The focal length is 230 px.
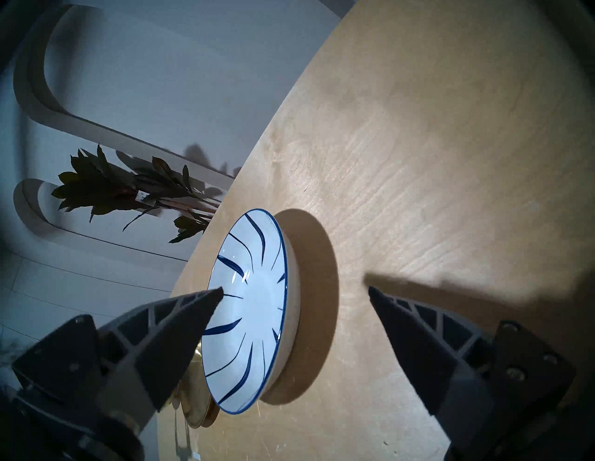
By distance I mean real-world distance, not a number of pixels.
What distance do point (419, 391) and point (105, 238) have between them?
2795mm

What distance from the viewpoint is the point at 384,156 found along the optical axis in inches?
6.51

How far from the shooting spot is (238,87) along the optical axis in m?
1.34

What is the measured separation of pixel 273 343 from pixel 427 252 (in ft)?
0.50

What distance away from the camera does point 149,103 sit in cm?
128.9

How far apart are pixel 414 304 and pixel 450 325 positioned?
0.67 inches

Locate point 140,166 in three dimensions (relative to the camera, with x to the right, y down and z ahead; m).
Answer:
(-1.025, -0.433, 1.396)

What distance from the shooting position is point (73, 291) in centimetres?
192.6

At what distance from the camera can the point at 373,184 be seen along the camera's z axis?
0.550ft

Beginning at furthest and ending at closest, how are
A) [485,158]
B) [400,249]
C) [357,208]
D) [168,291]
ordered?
1. [168,291]
2. [357,208]
3. [400,249]
4. [485,158]

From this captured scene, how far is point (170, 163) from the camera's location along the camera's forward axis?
4.969 feet

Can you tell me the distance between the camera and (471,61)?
0.387 ft

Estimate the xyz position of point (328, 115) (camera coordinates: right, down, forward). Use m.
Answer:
(0.039, -0.130, 0.245)

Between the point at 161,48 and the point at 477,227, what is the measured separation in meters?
1.66

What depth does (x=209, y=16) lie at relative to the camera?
0.89 metres

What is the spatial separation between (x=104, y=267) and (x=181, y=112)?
1819mm

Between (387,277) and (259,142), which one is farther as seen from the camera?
(259,142)

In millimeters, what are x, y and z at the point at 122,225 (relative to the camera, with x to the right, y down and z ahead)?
(-1635, -55, 1986)

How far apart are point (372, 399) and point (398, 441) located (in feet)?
0.09

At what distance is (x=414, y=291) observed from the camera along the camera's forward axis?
0.403 feet

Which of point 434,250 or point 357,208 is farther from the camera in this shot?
point 357,208

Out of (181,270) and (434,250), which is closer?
(434,250)

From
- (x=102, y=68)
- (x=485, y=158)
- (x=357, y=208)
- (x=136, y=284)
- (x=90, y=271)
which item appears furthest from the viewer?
(x=136, y=284)
